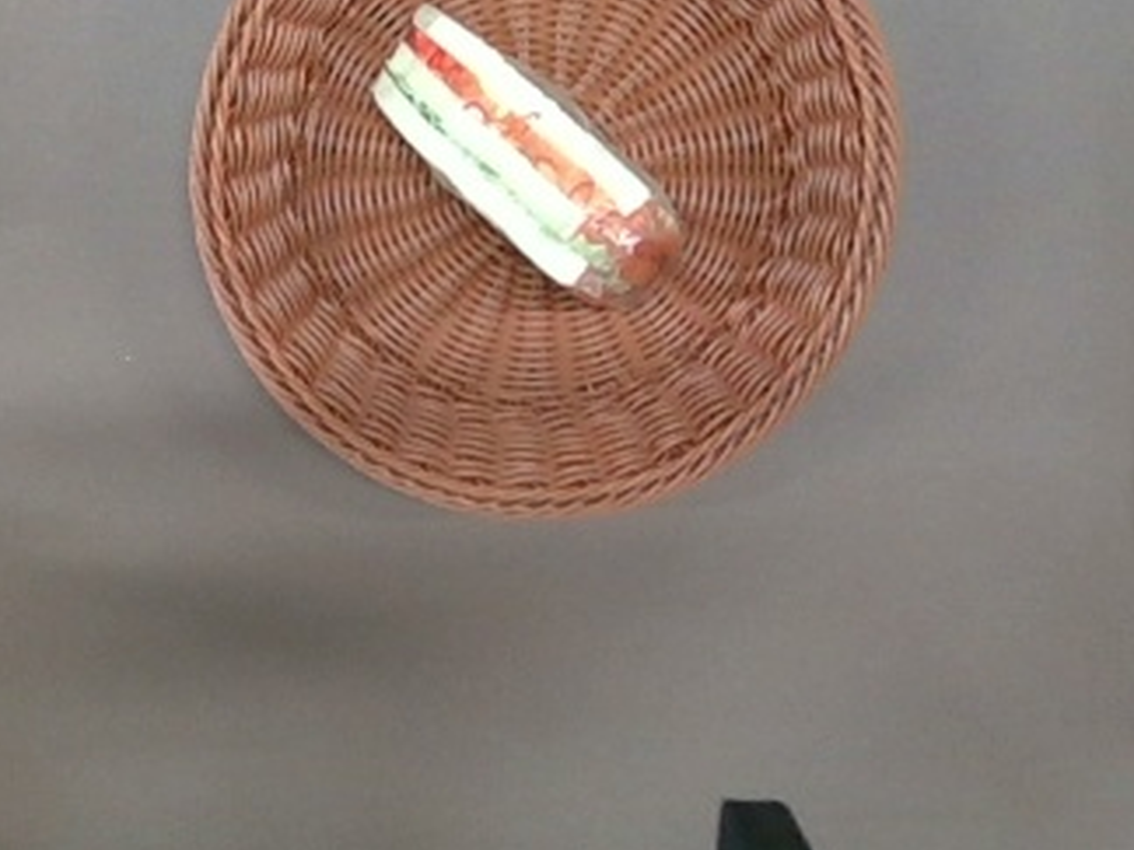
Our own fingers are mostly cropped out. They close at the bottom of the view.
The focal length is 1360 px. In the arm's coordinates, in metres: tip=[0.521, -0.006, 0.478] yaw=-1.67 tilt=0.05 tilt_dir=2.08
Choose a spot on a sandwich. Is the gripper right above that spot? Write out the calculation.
Sandwich: pixel (512, 155)
Going straight down, the gripper lands at: (435, 305)
Error right in the image ≈ 0.032 m
Error up in the image ≈ 0.070 m
Image right, in the arm's axes = (cos(yaw), sin(yaw)) = (cos(-1.67), sin(-1.67)) = (-0.099, -0.995)
Image up, in the arm's axes = (-sin(yaw), cos(yaw)) = (0.995, -0.099)
Move = error right · image right + error up · image up = 0.032 · (-0.099, -0.995) + 0.070 · (0.995, -0.099) = (0.066, -0.039) m
Target = tip + move = (0.521, -0.006) + (0.066, -0.039) = (0.587, -0.045) m
Distance to move = √(0.066² + (-0.039)²) = 0.077 m
Lined up (within 0.02 m)? 0.077 ≥ 0.02, so no
